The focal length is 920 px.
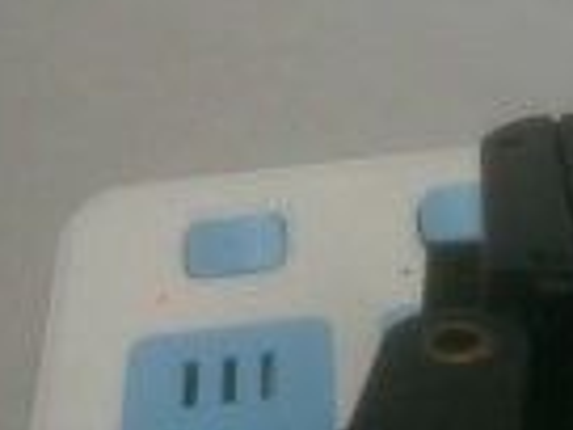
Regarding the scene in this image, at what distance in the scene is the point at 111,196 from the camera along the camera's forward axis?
17.8cm

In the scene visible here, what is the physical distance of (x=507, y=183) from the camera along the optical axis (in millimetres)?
93

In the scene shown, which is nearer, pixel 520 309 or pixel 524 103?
pixel 520 309

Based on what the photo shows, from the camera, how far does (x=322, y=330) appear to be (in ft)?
0.510

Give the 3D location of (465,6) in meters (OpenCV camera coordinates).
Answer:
(0.044, -0.052, 0.221)

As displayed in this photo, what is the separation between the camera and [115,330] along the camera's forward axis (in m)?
0.164

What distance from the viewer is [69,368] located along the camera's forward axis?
0.533 ft

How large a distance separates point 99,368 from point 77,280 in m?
0.018

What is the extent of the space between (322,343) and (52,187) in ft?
0.293

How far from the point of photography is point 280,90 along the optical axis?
0.219 meters

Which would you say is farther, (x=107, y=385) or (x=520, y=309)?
(x=107, y=385)

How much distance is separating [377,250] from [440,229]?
0.038ft

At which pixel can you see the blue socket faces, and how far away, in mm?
[233,381], 155 mm

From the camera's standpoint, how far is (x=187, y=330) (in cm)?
16.1

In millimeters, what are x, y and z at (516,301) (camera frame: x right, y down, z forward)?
(20, 8, 79)

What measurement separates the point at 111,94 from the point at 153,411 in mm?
96

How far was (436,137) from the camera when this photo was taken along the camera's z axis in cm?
20.5

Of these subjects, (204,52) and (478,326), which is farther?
(204,52)
